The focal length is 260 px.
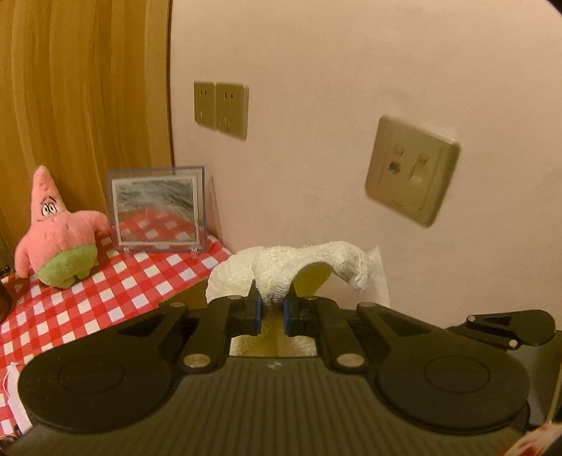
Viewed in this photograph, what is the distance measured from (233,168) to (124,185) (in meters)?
0.23

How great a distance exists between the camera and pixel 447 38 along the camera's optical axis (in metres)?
0.14

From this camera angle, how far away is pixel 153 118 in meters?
0.54

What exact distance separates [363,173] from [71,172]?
0.57 metres

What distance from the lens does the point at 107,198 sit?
1.515 ft

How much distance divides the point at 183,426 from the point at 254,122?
1.246 ft

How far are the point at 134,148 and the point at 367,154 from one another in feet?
1.72

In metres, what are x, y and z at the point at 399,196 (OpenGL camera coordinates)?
(0.125, 0.026, -0.240)

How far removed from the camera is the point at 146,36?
41.7 cm

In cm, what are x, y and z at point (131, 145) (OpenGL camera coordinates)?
(-33.2, 18.1, -53.2)

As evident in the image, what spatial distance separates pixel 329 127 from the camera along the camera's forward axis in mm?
277

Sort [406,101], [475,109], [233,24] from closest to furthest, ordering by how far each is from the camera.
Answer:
[475,109]
[406,101]
[233,24]

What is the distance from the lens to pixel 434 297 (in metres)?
0.25

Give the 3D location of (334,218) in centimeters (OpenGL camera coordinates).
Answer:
(7.5, 0.6, -32.3)

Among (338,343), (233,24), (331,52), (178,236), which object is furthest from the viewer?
(178,236)

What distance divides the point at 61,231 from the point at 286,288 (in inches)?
18.48

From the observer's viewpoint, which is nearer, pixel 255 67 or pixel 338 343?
pixel 338 343

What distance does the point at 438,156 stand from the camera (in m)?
0.20

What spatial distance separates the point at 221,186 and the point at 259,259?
1.263ft

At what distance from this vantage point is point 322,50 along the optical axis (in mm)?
241

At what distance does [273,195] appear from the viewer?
39.6 cm

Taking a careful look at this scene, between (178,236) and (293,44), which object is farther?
(178,236)

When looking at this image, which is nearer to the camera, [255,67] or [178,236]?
[255,67]
